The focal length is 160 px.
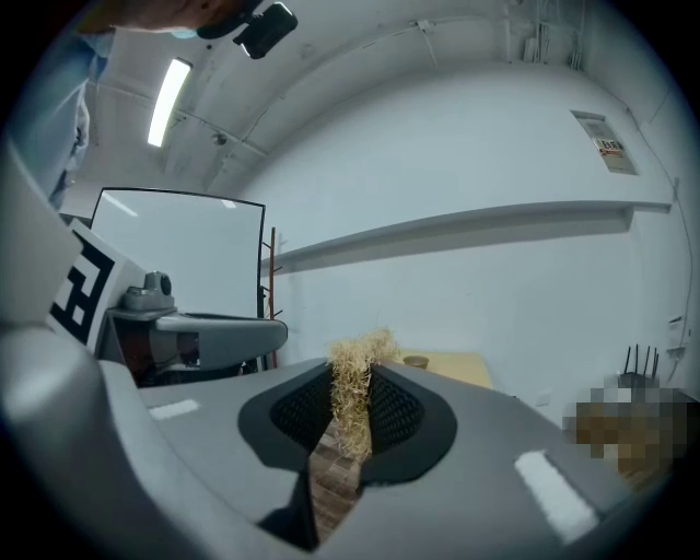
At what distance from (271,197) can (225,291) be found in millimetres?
1259

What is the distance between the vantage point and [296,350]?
4.575 feet

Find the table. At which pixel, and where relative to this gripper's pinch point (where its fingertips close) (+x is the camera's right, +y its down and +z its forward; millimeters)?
(465, 369), offset (482, 333, 450)

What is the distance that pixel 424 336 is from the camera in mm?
880

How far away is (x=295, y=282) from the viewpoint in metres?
1.469

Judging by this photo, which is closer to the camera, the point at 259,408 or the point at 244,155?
the point at 259,408

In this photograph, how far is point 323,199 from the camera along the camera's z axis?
1.194 meters

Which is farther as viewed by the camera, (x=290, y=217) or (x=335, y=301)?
(x=290, y=217)

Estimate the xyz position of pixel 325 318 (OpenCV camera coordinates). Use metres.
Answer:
(-0.205, 0.329, 1.258)

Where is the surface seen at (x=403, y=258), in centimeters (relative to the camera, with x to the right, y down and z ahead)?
(32.0, -11.3, 99.7)

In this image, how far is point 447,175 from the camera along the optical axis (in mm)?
743

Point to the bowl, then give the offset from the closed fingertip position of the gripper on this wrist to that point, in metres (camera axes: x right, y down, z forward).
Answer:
(415,362), offset (0.275, 0.309, 0.520)

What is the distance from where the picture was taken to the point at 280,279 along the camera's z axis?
159.5cm

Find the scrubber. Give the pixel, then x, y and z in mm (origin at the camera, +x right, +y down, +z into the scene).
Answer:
(352, 397), at (1, 80, 95)

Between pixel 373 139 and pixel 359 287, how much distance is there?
1.102 m

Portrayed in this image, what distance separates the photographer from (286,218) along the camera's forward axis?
142.2 cm

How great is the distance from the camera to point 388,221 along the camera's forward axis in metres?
0.904

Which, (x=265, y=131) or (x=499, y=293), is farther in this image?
(x=265, y=131)

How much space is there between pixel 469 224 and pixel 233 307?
4.775ft

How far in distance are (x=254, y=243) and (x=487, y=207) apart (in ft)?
4.366
